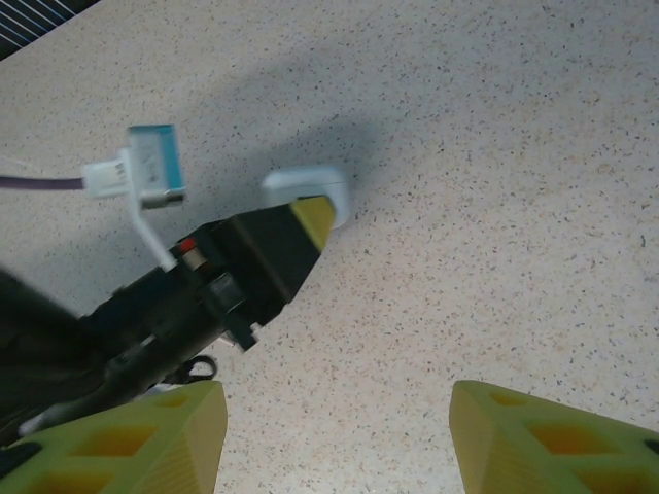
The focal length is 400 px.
Estimate depth: the point at x=122, y=452. I need it in centimeters. Write numbers in words.
Answer:
Seven centimetres.
Not the pixel distance, the real one: how far is the point at x=312, y=105 from the point at x=122, y=452 in centimeters? Write numbers in words.
Answer:
Thirty-five centimetres.
Need depth of the point at x=551, y=252 from the camera. I need it in centimeters. Write numbers in words.
Answer:
Twenty-nine centimetres.
Report the point-to-point distance between the point at x=563, y=443 and the point at x=135, y=314. I need it in centimeters. Write numbers in words.
Answer:
Twenty centimetres.
Please report how much more distance separates the camera from the point at x=135, y=314 than from the point at x=563, y=443. I need it in centimeters. Write numbers in words.
Answer:
Fourteen centimetres.
How far does the camera sit from the point at x=442, y=410 in centimeters? Write numbers in words.
Answer:
Thirty centimetres.
What's the camera depth reading for the point at x=573, y=288 in centimeters? Write numbers in words.
Answer:
Twenty-eight centimetres.
What depth does the camera see the point at x=312, y=105 at in centimeters? Write numbers in words.
Answer:
Thirty-eight centimetres.
